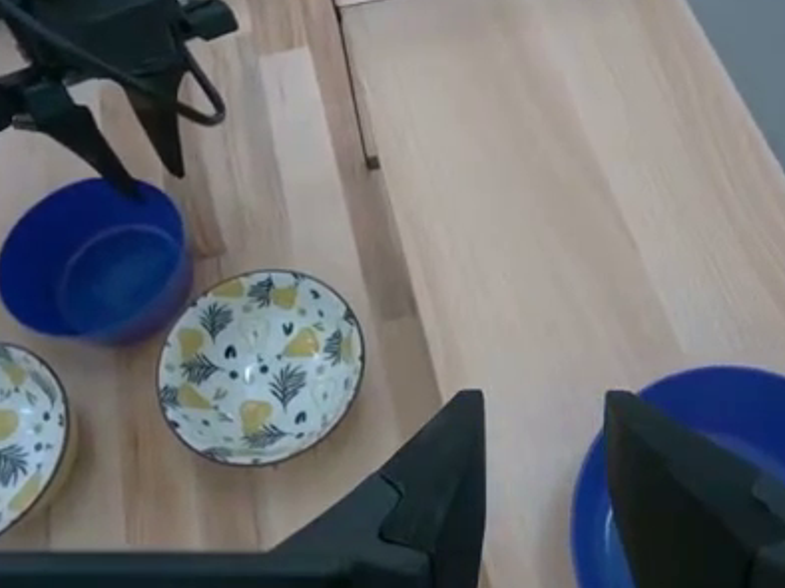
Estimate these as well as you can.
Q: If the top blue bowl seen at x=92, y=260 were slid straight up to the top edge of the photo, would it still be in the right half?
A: No.
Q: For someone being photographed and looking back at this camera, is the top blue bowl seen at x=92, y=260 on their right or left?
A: Right.
